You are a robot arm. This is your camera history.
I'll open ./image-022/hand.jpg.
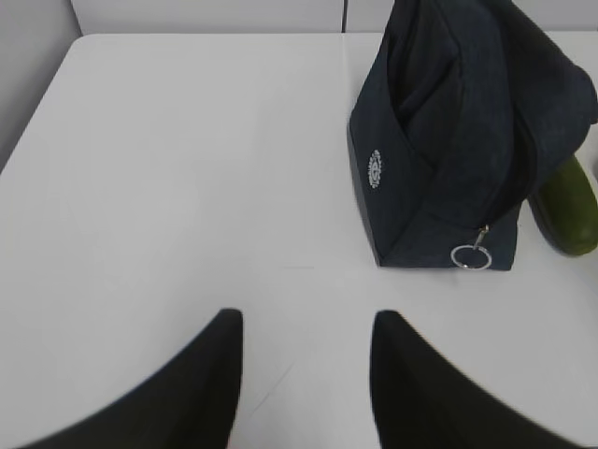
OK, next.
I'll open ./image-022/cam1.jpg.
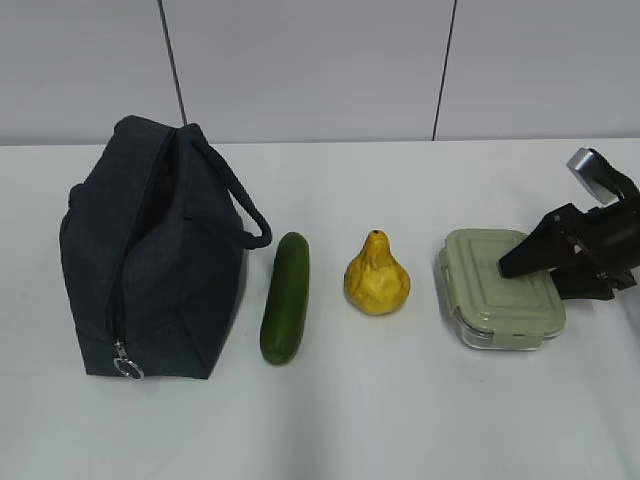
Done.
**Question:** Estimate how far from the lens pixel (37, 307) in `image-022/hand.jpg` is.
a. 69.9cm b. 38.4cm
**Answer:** b

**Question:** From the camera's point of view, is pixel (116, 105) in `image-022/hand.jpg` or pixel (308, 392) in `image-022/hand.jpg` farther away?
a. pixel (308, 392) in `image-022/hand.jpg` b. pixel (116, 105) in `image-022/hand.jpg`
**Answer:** b

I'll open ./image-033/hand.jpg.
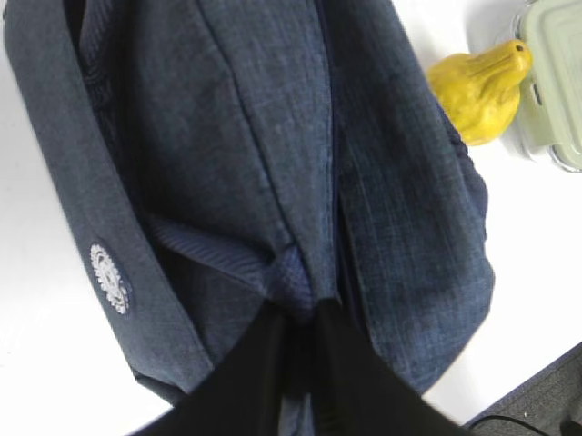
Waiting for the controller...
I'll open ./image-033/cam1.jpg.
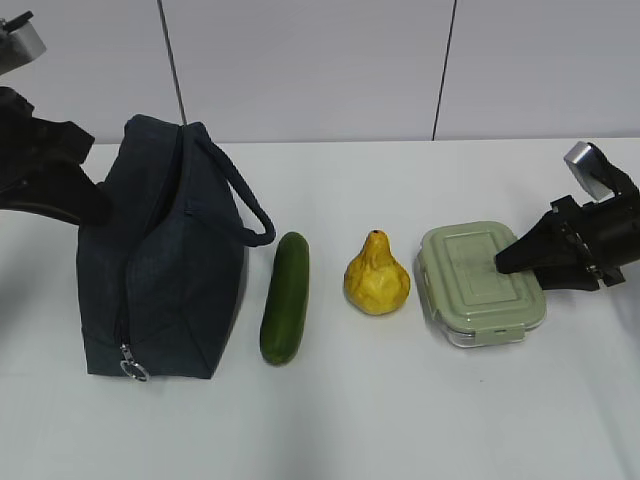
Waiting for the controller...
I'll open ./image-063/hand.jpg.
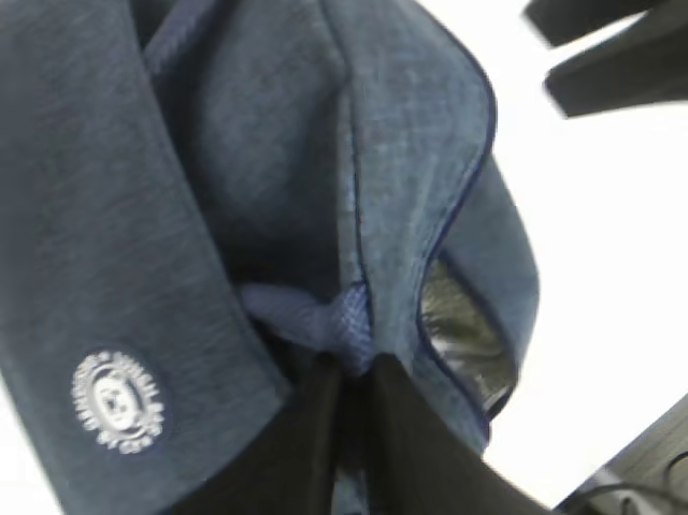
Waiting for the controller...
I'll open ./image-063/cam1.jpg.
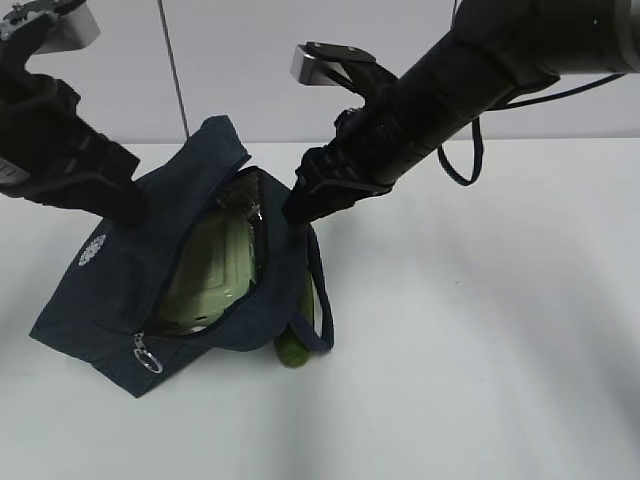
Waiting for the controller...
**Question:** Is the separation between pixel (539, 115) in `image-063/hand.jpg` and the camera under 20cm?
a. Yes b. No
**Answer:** b

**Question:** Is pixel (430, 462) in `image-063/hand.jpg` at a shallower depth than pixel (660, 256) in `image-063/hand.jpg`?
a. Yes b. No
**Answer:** a

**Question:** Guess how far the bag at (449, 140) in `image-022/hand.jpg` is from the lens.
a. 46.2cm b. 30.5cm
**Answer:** b

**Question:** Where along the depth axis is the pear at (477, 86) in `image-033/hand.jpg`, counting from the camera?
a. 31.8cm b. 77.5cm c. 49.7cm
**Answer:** a

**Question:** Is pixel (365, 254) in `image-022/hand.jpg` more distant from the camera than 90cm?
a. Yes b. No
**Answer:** b

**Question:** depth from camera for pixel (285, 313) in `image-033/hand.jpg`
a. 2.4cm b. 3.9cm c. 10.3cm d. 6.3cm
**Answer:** c

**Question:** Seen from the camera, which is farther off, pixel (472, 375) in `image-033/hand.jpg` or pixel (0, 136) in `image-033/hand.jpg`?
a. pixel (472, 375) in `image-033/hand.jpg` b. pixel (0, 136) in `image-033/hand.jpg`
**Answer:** a

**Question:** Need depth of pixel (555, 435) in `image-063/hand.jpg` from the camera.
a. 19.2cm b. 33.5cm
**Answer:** b

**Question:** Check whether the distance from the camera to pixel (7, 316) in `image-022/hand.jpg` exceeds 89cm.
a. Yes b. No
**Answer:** b

